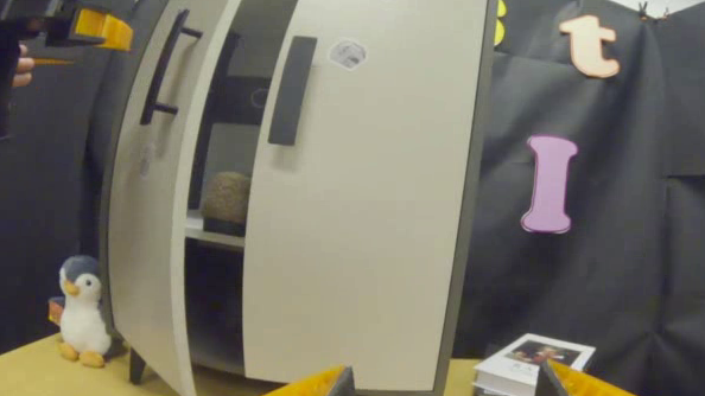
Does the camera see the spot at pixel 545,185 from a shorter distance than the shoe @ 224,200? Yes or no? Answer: no
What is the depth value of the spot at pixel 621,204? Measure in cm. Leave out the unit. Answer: 90.5
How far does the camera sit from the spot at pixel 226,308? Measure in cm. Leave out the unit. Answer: 67.6
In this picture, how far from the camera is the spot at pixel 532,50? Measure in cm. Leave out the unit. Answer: 99.3
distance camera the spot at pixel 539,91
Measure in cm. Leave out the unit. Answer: 96.1
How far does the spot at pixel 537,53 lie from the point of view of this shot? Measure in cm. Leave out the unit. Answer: 98.8
